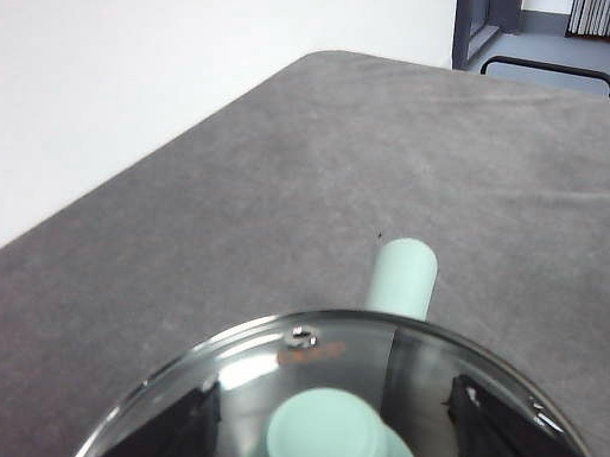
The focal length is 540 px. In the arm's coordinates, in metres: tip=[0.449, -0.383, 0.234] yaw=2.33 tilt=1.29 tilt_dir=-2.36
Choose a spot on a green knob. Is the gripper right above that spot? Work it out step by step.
Green knob: at (326, 455)
Going straight down, the gripper lands at: (343, 420)
Gap right in the image ~ -0.004 m
Gap up in the image ~ -0.009 m
Image right, in the arm's axes = (cos(yaw), sin(yaw)) = (cos(2.33), sin(2.33)) = (-0.688, 0.725)
Image up, in the arm's axes = (-sin(yaw), cos(yaw)) = (-0.725, -0.688)
Move = gap right * image right + gap up * image up = -0.004 * (-0.688, 0.725) + (-0.009) * (-0.725, -0.688) = (0.009, 0.003) m
New position = tip + move = (0.449, -0.383) + (0.009, 0.003) = (0.458, -0.380) m
Distance to move = sqrt(0.009**2 + 0.003**2) = 0.009 m
Lined up (within 0.02 m)? 0.009 < 0.02, so yes
